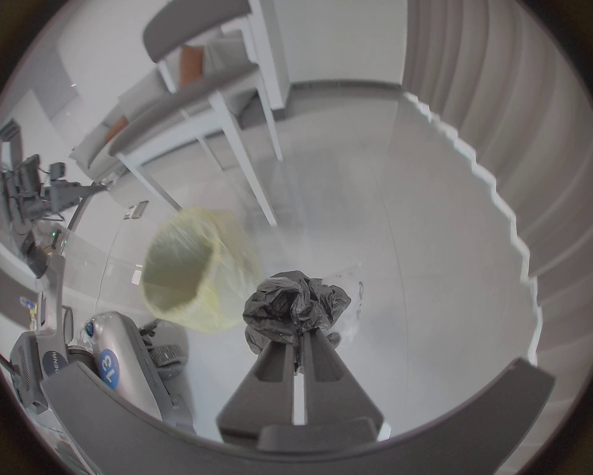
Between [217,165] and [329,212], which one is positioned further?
[217,165]

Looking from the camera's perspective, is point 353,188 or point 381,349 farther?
point 353,188

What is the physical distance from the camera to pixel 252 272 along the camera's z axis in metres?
0.34

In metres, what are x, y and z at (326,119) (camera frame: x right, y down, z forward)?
(0.198, -0.765, 0.880)

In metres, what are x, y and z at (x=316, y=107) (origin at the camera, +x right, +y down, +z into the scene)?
(0.152, -0.965, 0.984)

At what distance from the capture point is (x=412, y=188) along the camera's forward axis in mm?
558

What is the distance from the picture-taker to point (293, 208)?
594 mm

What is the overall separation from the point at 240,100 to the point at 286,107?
0.37 m

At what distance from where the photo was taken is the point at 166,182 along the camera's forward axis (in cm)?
86.8

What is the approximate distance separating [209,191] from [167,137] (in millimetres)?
501

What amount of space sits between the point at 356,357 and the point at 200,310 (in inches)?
15.61

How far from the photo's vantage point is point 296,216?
0.58 metres

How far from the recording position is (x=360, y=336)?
1.231ft

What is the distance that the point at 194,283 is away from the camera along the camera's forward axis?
0.39 meters

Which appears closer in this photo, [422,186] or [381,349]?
[381,349]

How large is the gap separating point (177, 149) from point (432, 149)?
6.161 feet

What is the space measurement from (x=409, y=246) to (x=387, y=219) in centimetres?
11.9

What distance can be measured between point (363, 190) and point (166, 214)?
980mm

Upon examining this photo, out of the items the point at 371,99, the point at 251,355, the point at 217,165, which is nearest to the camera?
the point at 251,355

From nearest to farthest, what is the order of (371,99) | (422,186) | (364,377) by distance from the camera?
(364,377)
(422,186)
(371,99)

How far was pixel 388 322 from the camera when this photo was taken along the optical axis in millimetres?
377

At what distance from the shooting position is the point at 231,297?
282mm

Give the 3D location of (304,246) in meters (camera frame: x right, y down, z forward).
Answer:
(0.026, 0.027, 0.520)
